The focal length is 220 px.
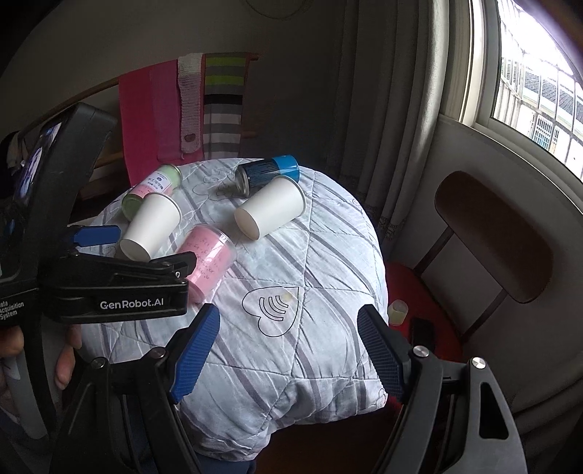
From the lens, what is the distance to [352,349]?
22.7 centimetres

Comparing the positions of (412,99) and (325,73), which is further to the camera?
(325,73)

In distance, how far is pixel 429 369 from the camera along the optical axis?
6.0 centimetres

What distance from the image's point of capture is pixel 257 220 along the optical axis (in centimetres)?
28.6

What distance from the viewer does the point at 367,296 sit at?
0.264 m

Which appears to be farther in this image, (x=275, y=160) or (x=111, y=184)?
(x=111, y=184)

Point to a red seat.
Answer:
(419, 291)

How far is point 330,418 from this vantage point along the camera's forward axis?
0.826 feet

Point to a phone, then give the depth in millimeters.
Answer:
(422,331), 497 millimeters

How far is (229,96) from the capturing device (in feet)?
3.056

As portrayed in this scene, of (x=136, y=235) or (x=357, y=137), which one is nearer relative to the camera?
(x=136, y=235)

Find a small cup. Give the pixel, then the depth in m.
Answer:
(397, 311), 0.514 m

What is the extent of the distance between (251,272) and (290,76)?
4.745 ft

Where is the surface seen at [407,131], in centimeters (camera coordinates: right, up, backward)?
(41.5, 40.6, -61.2)

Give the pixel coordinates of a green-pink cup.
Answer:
(151,187)

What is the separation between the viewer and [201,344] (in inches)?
3.67

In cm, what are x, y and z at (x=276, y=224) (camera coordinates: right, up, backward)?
(-1.5, 3.5, -31.1)

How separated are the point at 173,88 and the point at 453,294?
59.52 inches

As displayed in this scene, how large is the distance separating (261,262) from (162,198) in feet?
0.561

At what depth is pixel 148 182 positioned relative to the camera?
0.324 m

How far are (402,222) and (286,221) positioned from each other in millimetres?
693

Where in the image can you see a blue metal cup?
[266, 175]
